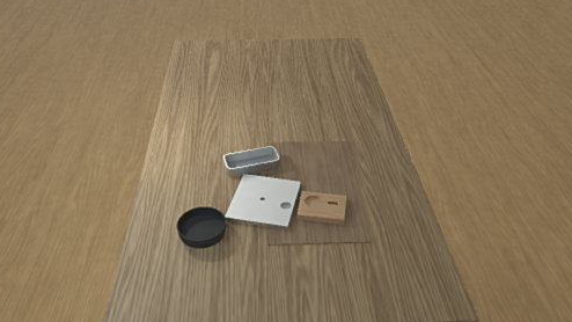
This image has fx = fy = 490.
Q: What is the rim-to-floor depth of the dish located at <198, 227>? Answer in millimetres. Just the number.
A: 20
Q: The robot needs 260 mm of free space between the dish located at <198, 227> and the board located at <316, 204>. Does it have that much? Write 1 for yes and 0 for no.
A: 0
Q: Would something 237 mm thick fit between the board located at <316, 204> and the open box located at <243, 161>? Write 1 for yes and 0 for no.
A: 0
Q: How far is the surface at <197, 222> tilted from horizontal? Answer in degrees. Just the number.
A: 1
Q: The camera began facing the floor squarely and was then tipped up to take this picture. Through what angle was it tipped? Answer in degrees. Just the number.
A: 52
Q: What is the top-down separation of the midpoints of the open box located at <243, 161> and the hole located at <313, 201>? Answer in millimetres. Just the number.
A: 209
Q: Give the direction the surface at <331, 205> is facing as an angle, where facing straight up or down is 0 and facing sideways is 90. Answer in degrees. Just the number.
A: 2
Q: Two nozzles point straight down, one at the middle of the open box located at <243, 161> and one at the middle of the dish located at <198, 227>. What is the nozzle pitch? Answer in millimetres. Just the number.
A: 246
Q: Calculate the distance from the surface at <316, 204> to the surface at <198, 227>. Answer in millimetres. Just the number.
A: 267
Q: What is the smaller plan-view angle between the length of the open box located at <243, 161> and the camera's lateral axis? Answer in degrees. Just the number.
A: 18
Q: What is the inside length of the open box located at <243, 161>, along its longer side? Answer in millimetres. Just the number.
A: 127
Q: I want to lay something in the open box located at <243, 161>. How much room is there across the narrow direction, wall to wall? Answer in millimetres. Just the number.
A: 58
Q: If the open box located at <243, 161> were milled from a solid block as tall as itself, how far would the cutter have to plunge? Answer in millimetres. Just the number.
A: 24
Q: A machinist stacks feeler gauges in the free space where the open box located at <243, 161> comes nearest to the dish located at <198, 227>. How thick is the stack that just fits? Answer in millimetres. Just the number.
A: 135
